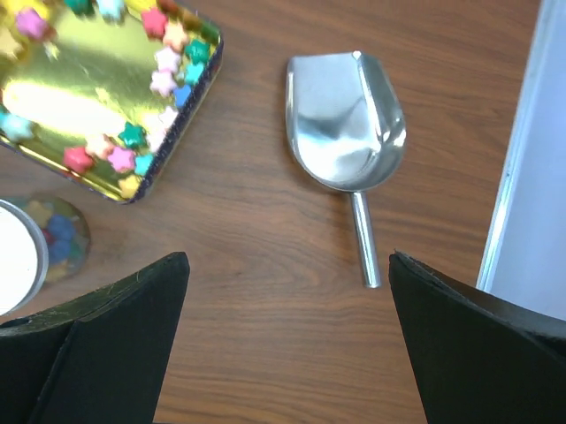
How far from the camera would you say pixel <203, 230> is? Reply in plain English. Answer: Seen from the camera, pixel <203, 230> lies at a depth of 35.3 cm.
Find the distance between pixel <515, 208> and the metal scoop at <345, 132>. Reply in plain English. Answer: The estimated distance from the metal scoop at <345, 132> to pixel <515, 208> is 25.8 cm.
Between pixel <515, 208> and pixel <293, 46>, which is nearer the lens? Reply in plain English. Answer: Of pixel <293, 46> and pixel <515, 208>, the camera is closer to pixel <293, 46>.
